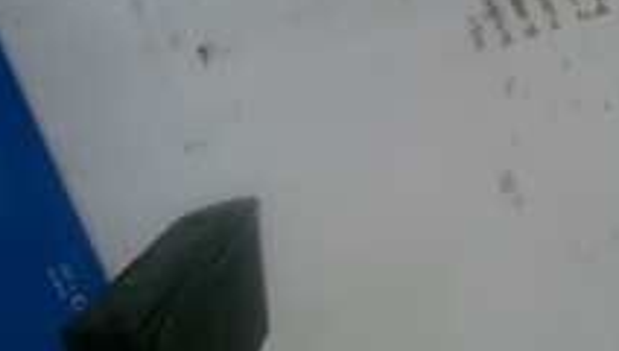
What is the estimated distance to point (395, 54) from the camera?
27.6cm

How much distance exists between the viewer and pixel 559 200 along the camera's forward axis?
279 mm

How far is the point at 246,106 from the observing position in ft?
0.949

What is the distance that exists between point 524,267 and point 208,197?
0.491ft

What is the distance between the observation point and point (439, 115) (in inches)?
10.96

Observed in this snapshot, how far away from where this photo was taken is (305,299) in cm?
30.5

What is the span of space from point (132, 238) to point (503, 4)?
19.7cm

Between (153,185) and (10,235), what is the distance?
0.202ft

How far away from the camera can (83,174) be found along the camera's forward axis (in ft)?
1.002

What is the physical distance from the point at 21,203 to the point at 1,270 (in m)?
0.033

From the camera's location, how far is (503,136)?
27.6 centimetres

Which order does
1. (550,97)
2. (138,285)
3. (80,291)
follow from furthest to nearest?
(80,291) > (550,97) > (138,285)

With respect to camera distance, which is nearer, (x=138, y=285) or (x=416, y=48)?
(x=138, y=285)

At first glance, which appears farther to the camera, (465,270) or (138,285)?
(465,270)

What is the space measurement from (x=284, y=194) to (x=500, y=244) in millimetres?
103

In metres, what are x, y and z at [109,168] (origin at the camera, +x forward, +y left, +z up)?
(0.304, 0.087, 0.003)

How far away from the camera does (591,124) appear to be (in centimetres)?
27.0

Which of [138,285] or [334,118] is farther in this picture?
[334,118]

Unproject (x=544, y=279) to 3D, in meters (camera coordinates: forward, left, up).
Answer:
(0.288, -0.112, -0.050)

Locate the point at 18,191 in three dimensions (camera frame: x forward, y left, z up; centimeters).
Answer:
(27.4, 11.2, -0.7)

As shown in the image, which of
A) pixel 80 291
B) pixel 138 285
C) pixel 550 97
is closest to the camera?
pixel 138 285

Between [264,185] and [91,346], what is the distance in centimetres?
22.7

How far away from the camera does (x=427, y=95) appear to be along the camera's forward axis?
0.277 meters
